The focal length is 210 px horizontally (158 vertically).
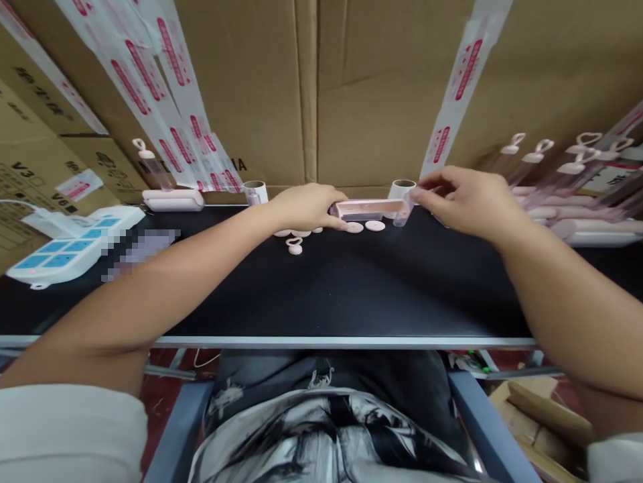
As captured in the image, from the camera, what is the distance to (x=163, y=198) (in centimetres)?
44.9

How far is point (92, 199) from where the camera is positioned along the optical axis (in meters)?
0.433

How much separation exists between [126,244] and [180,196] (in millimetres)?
172

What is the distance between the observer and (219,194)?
495 millimetres

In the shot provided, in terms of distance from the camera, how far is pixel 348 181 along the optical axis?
0.495m

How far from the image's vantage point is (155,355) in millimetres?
902

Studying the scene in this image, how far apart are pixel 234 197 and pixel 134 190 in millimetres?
227

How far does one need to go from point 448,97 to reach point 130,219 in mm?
667

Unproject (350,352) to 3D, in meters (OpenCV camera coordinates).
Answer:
(0.060, 0.317, 0.467)

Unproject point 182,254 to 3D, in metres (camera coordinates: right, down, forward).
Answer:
(-0.137, 0.016, 0.201)

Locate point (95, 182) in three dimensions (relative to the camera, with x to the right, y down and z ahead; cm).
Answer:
(-49.1, -16.9, 43.1)

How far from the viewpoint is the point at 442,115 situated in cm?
38.4

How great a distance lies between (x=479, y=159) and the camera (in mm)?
457

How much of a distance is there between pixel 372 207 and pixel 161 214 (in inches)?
18.90

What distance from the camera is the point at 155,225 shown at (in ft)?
1.617

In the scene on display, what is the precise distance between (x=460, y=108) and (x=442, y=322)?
453 mm

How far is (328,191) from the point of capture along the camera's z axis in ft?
0.934
